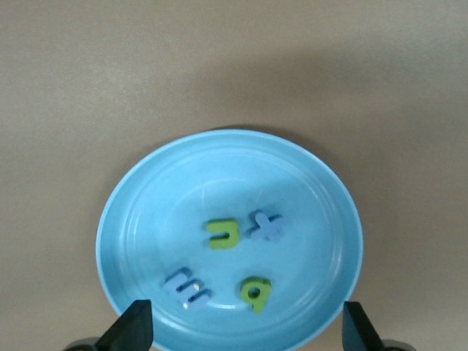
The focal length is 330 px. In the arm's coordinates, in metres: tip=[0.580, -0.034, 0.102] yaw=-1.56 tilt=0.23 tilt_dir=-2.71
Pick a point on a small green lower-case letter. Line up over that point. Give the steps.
Small green lower-case letter: at (256, 287)
Spot straight below the gripper: (242, 236)
Error right in the image ~ 0.010 m
Error up in the image ~ -0.049 m
Image right, in the arm's axes = (cos(yaw), sin(yaw)) = (cos(-1.56), sin(-1.56)) = (0.011, -1.000)
Image up, in the arm's axes = (-sin(yaw), cos(yaw)) = (1.000, 0.011)
Move = error right * image right + error up * image up = 0.010 * (0.011, -1.000) + (-0.049) * (1.000, 0.011) = (-0.049, -0.011) m
Goal = tip + move = (0.580, -0.034) + (-0.049, -0.011) = (0.531, -0.045) m
Distance to move = sqrt((-0.049)**2 + (-0.011)**2) = 0.050 m
Lined up before moving (within 0.02 m)? 0.050 >= 0.02, so no
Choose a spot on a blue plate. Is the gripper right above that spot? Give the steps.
Blue plate: at (206, 176)
Spot straight below the gripper: (242, 236)
Error right in the image ~ -0.024 m
Error up in the image ~ 0.051 m
Image right, in the arm's axes = (cos(yaw), sin(yaw)) = (cos(-1.56), sin(-1.56)) = (0.011, -1.000)
Image up, in the arm's axes = (-sin(yaw), cos(yaw)) = (1.000, 0.011)
Move = error right * image right + error up * image up = -0.024 * (0.011, -1.000) + 0.051 * (1.000, 0.011) = (0.051, 0.025) m
Goal = tip + move = (0.580, -0.034) + (0.051, 0.025) = (0.631, -0.009) m
Distance to move = sqrt(0.051**2 + 0.025**2) = 0.057 m
Lined up (within 0.02 m)? 0.057 >= 0.02, so no
